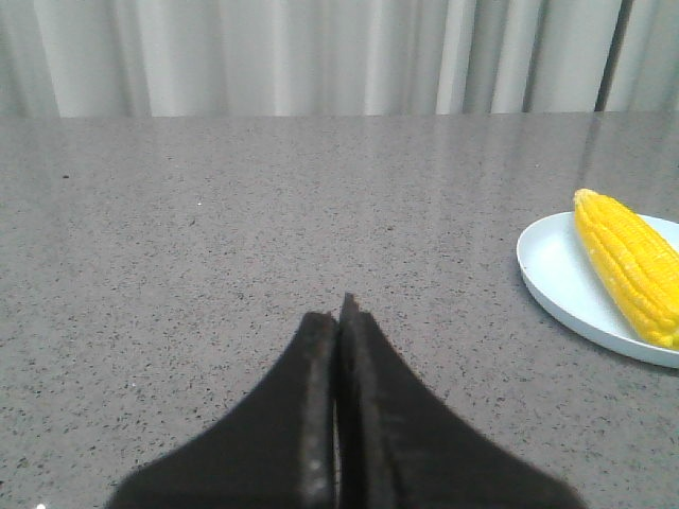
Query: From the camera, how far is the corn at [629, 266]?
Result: 35.6 centimetres
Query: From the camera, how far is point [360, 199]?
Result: 52.0 centimetres
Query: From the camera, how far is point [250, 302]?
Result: 37.6 centimetres
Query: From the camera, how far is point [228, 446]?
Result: 6.6 centimetres
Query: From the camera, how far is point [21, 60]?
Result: 71.2 centimetres
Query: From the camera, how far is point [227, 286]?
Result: 39.2 centimetres
